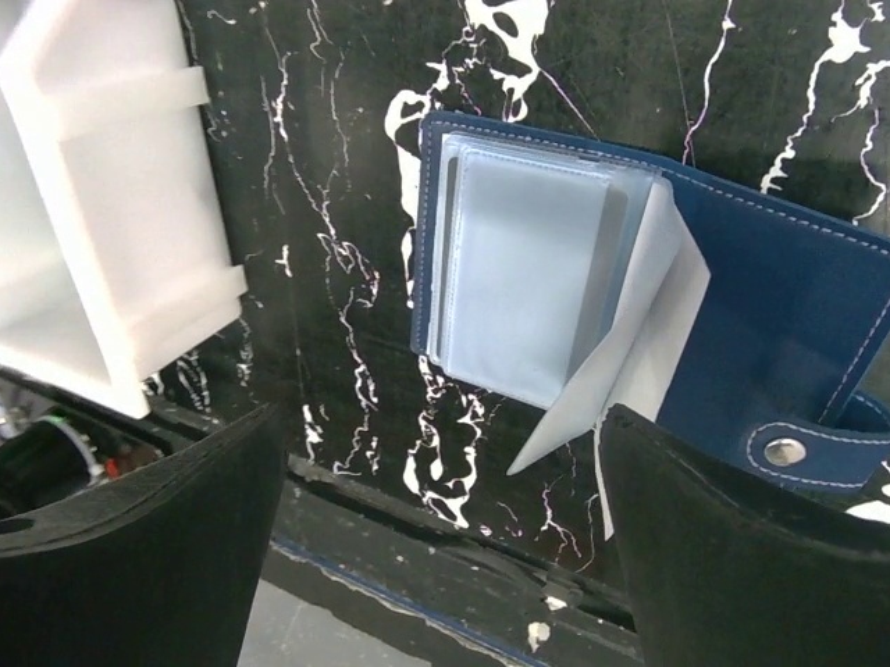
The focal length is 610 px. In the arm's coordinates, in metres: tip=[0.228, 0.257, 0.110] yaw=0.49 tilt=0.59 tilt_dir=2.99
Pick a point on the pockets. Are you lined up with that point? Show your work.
Pockets: at (518, 278)
Where the gripper would land: (549, 290)
Offset right in the picture ≈ -0.011 m
Offset up in the picture ≈ 0.003 m
Picture right, in the arm's axes = (cos(yaw), sin(yaw)) = (cos(0.49), sin(0.49)) = (0.882, 0.471)
Picture up, in the arm's axes = (-sin(yaw), cos(yaw)) = (-0.471, 0.882)
Move = offset right * picture right + offset up * picture up = -0.011 * (0.882, 0.471) + 0.003 * (-0.471, 0.882) = (-0.011, -0.003) m
Goal = tip + move = (0.228, 0.257) + (-0.011, -0.003) = (0.217, 0.254) m
Length of the move = sqrt((-0.011)^2 + (-0.003)^2) = 0.011 m
Lined up (within 0.02 m)? 0.011 < 0.02, so yes
